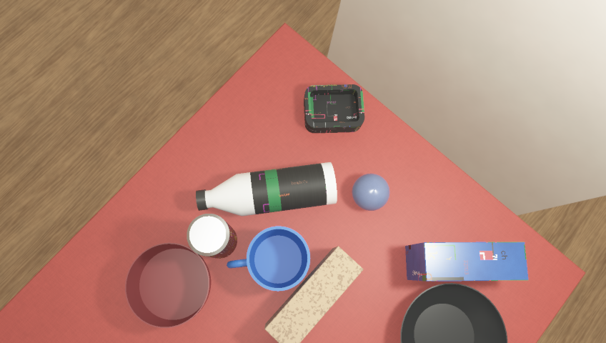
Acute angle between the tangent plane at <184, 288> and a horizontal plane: 0°
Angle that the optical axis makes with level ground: 78°
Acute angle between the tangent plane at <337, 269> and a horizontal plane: 0°
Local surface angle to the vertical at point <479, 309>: 38°
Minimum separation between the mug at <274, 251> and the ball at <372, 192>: 0.100 metres
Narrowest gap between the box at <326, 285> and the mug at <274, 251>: 0.006 metres
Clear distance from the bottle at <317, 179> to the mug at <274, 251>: 0.026 metres
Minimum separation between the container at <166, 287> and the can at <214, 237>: 0.006 metres
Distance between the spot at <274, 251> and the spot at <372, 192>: 0.173 metres
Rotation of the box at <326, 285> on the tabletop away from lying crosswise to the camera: 47°
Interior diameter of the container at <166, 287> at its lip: 0.111 metres
